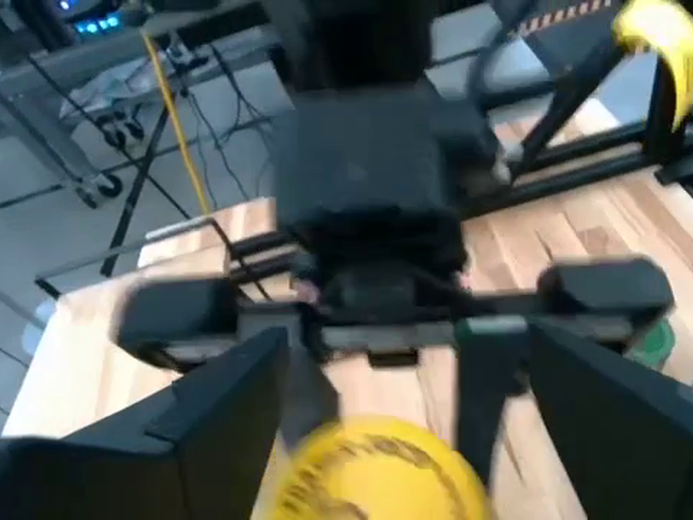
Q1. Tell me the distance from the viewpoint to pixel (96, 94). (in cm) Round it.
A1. around 224 cm

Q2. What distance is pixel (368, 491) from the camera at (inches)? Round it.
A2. around 4 in

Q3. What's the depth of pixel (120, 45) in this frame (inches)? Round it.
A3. around 76 in

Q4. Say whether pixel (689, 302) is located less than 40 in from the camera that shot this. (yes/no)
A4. yes

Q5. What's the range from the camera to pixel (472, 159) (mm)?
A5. around 118 mm

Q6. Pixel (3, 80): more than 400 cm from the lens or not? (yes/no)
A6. no

